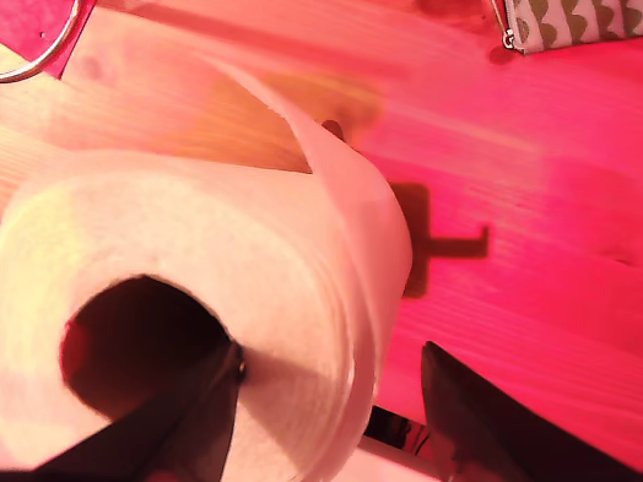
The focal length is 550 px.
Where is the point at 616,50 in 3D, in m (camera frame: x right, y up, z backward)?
(0.157, 0.101, -0.297)

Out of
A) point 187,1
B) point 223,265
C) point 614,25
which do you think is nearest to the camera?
point 223,265

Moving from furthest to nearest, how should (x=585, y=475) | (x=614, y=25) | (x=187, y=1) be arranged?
(x=187, y=1) → (x=614, y=25) → (x=585, y=475)

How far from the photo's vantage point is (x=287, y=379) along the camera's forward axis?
128 millimetres

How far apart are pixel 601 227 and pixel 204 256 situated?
0.850ft

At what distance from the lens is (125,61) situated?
1.138 ft

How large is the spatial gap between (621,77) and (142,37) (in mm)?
276

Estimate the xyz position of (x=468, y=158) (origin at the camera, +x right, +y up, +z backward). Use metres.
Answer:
(0.084, 0.047, -0.318)

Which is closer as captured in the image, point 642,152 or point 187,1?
point 642,152

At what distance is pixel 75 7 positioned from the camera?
348 millimetres

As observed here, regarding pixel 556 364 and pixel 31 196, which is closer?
pixel 31 196

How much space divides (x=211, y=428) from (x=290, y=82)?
0.26 m

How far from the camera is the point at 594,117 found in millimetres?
304

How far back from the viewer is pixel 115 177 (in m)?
0.12

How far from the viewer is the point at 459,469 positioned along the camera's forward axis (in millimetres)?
105

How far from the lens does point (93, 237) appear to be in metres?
0.13

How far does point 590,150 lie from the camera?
1.004ft

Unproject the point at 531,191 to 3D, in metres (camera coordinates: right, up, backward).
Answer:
(0.119, 0.028, -0.314)

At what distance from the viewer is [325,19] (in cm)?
32.2

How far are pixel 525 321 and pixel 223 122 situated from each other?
0.22m

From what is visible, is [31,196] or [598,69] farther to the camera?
[598,69]

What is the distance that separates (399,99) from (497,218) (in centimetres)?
8.9

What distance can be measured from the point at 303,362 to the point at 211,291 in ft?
0.09
